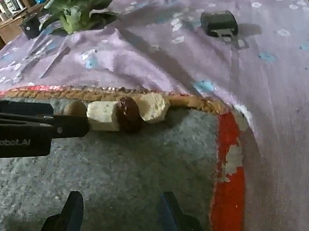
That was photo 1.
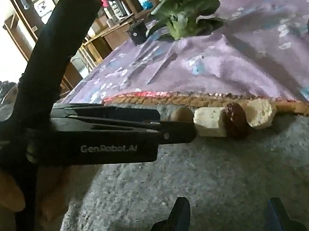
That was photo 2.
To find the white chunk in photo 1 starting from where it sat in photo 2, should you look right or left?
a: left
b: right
a
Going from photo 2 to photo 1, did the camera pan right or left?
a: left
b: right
b
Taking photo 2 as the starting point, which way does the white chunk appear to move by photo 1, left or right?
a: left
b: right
a
